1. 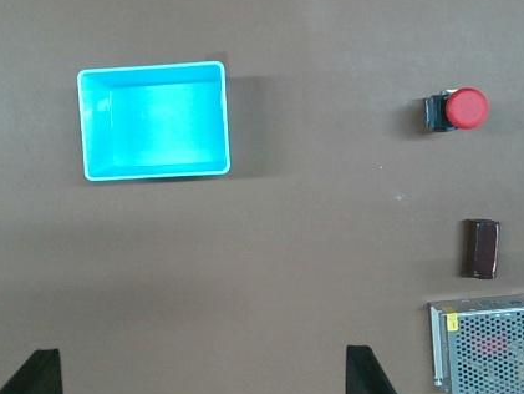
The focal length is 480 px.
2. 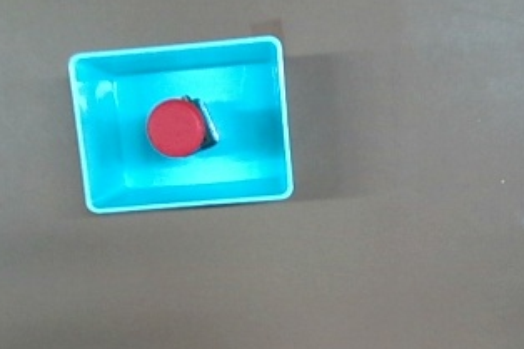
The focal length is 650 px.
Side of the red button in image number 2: left.
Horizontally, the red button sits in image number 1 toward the right.
